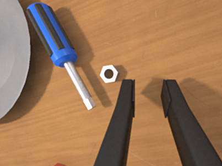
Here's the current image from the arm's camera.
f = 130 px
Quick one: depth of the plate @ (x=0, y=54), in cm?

18.4 cm.

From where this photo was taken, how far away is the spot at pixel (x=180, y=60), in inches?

4.3 in.

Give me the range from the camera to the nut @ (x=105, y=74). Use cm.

13.3 cm.

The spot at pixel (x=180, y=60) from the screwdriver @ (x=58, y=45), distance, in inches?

4.4 in.

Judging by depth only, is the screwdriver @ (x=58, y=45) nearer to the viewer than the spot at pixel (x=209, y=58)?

No.

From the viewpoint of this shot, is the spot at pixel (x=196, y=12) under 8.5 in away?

Yes.

